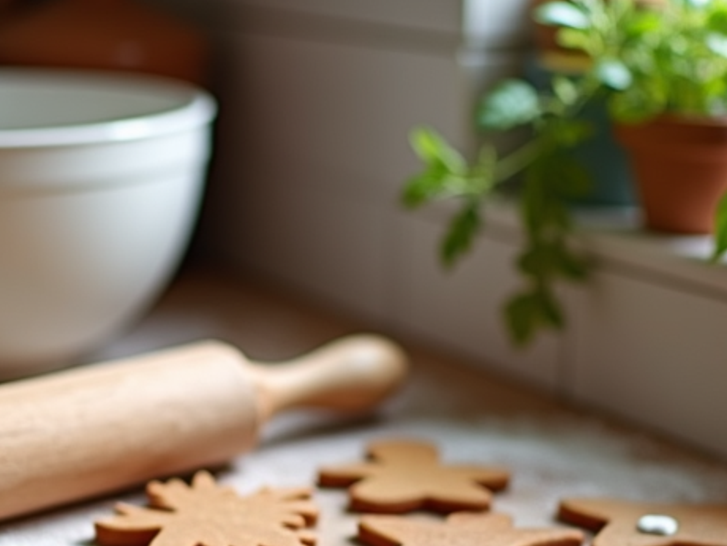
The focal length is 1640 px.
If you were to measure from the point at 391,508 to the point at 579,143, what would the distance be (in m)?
0.36

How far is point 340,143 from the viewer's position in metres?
1.38

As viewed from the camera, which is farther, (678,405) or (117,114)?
(117,114)

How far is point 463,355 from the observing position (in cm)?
127

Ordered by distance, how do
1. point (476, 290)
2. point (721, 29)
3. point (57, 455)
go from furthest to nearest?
point (476, 290) > point (721, 29) > point (57, 455)

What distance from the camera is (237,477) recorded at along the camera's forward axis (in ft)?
3.27

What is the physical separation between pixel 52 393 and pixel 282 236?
1.86 ft

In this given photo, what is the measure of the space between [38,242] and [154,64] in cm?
36

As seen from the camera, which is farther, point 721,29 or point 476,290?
point 476,290

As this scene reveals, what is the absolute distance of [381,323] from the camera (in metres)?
1.35

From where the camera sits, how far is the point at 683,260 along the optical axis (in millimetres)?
1071

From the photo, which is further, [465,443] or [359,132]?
[359,132]

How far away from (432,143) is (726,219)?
0.25m

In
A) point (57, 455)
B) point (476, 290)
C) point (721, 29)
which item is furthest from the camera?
point (476, 290)

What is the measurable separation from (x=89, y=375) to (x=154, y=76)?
1.63 feet

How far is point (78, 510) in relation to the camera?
93cm

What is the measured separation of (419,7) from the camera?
1267mm

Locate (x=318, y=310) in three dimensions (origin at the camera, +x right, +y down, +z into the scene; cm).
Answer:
(-4, 3, 140)

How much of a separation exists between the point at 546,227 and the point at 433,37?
0.19 metres

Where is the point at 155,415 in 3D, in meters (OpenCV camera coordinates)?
(-0.12, 0.08, 0.94)

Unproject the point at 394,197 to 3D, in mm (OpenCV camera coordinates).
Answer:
(24, -60, 1325)

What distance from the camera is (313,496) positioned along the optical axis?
971 millimetres

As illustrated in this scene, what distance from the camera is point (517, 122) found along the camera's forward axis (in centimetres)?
114
